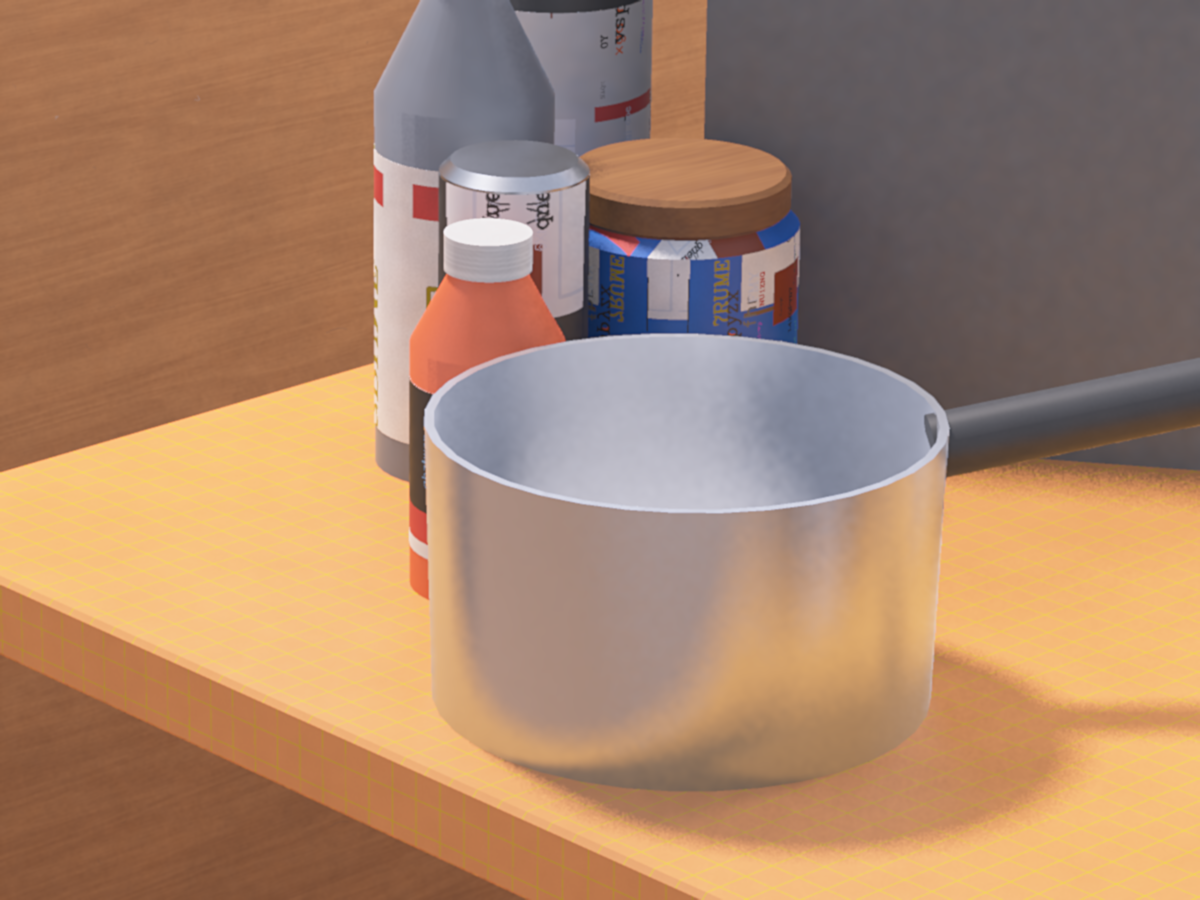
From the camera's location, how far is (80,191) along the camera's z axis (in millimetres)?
2242

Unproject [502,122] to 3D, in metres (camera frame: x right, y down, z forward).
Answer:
(-0.035, -0.116, 1.804)

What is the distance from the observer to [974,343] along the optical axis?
1.876 m

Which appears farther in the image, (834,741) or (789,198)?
(789,198)

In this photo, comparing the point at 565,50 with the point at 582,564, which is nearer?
the point at 582,564

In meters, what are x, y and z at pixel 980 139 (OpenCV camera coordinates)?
(0.139, -0.113, 1.849)

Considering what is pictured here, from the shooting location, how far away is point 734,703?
5.212ft

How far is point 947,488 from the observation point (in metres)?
1.856

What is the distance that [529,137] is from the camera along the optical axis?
181.3 centimetres

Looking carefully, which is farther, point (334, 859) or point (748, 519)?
point (334, 859)

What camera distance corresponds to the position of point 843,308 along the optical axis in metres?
1.880

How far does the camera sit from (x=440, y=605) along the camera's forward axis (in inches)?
64.40

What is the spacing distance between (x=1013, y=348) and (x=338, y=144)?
1.816 feet

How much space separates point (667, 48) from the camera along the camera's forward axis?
2.481m

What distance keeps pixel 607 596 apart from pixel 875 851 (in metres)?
0.115

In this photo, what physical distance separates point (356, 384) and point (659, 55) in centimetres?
56.4

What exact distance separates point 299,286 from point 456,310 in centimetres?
64.3
